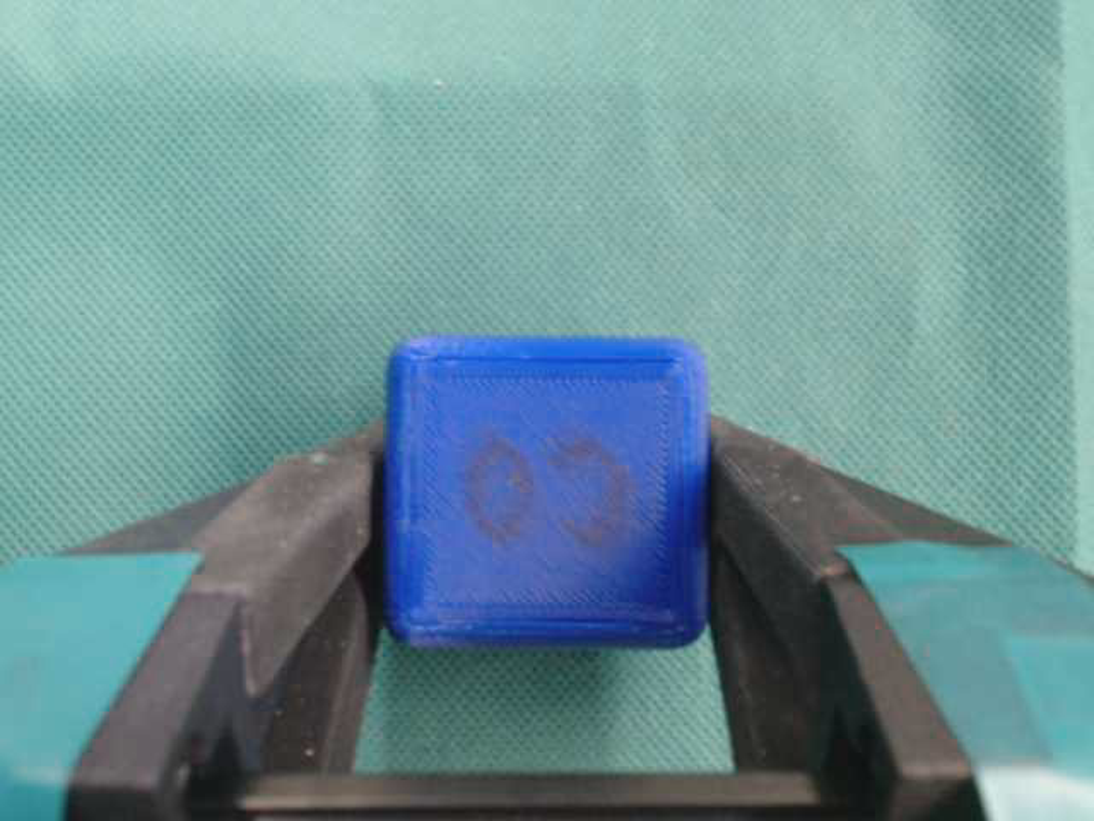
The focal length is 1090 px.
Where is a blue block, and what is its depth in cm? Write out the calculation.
Location: (547, 490)
Endpoints: (385, 491), (706, 493)
Apparent size = √((706 − 385)² + (493 − 491)²) = 321 px
True size ≈ 3.9 cm
Distance = focal length × true size / apparent size = 1090 × 3.9 / 321 = 13.2 cm
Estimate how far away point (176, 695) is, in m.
0.08
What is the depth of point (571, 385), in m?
0.13
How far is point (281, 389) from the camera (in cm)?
17.1
